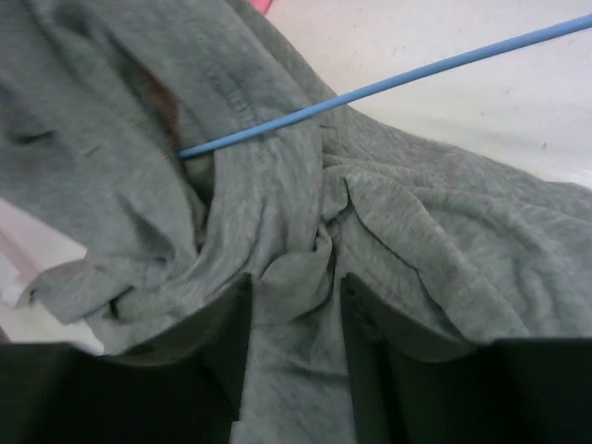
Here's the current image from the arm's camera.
The distance from the fingertips to the fabric at (x=474, y=245) is 77 mm.
